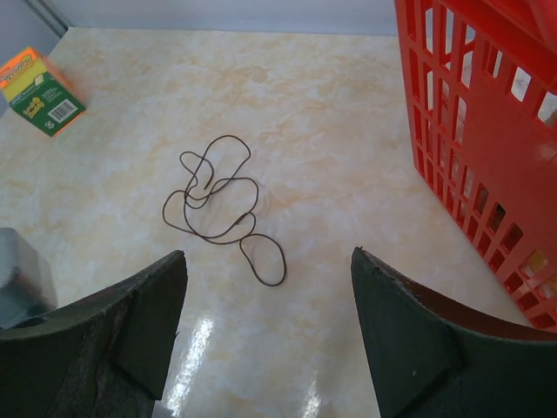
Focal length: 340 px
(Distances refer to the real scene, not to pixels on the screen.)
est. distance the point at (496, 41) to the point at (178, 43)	53.2 centimeters
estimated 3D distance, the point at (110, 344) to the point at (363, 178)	31.1 centimeters
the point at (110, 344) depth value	7.8 centimeters
